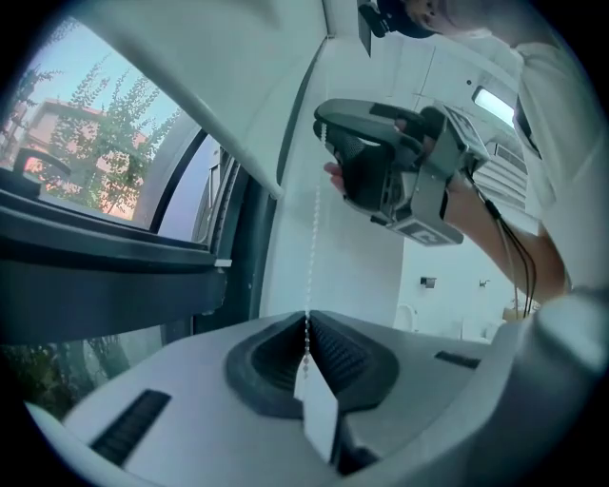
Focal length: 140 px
How do pixel 289,182 and pixel 174,255 compare, which is closer to the camera? -> Pixel 174,255.
From this vantage point, how far off is pixel 288,317? -> Around 0.095 metres.
What's the depth to pixel 178,231? -> Around 0.266 metres.
Can you tell how far pixel 225,174 is from the camera? -> Around 0.203 metres.
What distance is pixel 323,132 from the camera at? -> Around 0.131 metres.
How far does the camera sit from pixel 346,141? -> Around 0.136 metres.
